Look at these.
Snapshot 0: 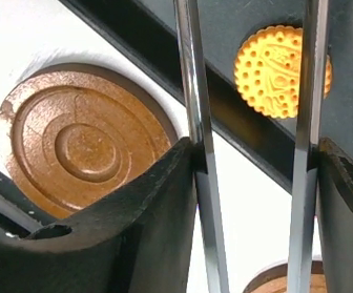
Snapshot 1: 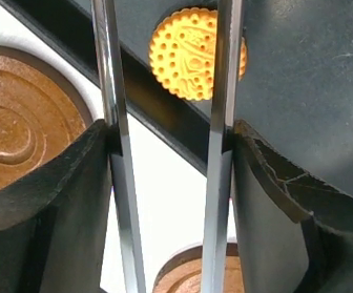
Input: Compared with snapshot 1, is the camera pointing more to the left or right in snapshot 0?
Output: Left.
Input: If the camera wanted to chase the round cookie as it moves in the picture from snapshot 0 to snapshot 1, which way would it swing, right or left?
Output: Left.
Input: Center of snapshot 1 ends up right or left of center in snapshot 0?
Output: Right.
